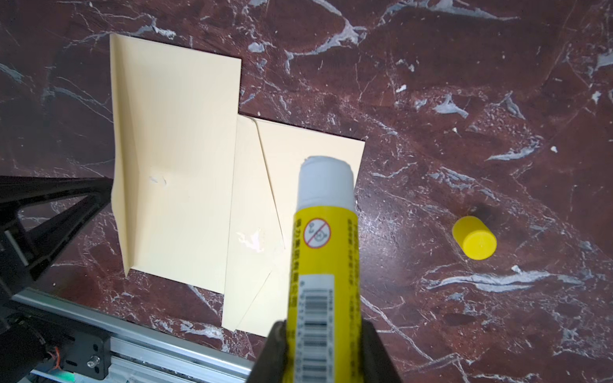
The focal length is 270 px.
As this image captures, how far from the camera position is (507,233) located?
0.722 ft

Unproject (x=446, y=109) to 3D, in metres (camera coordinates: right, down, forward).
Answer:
(0.109, -0.060, 0.198)

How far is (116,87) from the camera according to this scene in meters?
0.241

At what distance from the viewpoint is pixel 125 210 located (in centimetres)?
28.3

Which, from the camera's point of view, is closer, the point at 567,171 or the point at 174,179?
the point at 567,171

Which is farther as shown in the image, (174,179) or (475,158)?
(174,179)

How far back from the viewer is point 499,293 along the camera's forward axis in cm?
23.9

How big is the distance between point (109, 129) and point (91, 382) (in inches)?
13.00

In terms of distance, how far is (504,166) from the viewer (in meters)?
0.204

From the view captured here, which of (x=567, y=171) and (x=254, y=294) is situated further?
(x=254, y=294)

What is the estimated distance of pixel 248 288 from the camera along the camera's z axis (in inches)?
11.29

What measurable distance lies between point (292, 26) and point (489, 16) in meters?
0.141

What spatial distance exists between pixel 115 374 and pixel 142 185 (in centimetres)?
25.8

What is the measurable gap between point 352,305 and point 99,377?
0.436 metres

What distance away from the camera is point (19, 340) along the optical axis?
12.87 inches

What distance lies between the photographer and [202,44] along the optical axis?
21.7 centimetres

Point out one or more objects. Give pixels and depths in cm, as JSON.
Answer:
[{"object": "glue stick", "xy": [326, 256], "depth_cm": 8.6}, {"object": "cream envelope", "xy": [182, 146], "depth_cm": 24.9}, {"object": "yellow cap", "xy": [474, 237], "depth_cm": 20.2}]

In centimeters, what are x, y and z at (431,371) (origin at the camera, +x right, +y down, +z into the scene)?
(13.3, 17.8, 28.0)
